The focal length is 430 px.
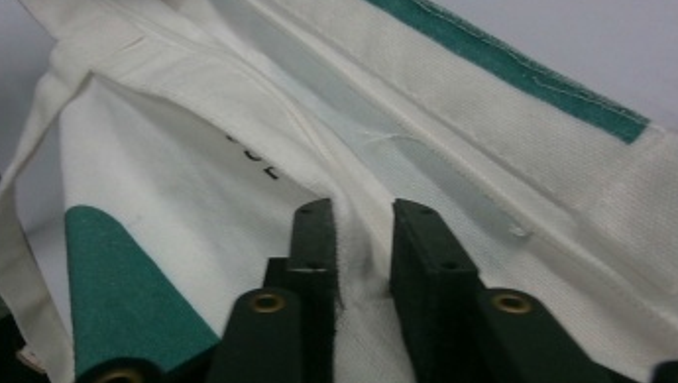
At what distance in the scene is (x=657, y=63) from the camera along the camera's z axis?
0.966 ft

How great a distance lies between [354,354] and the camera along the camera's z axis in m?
0.093

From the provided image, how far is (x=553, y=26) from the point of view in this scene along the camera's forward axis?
1.056 ft

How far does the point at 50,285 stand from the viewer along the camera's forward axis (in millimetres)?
208

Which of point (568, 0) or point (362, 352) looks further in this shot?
point (568, 0)

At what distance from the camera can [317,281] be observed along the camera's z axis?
75 mm

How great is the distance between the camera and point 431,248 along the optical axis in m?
0.082

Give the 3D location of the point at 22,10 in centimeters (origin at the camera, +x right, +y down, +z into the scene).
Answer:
(-25.6, -14.6, 34.1)

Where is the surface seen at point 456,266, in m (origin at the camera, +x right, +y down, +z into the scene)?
(0.021, 0.013, 0.075)

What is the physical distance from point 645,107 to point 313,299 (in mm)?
283

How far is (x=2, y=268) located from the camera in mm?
211

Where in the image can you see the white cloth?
(362, 297)

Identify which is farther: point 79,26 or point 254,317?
point 79,26

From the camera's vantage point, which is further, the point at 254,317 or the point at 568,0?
the point at 568,0

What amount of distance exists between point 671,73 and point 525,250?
0.201 metres

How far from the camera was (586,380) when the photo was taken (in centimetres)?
5.2

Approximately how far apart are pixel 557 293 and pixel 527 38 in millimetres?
211

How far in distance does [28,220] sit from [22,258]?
22 millimetres
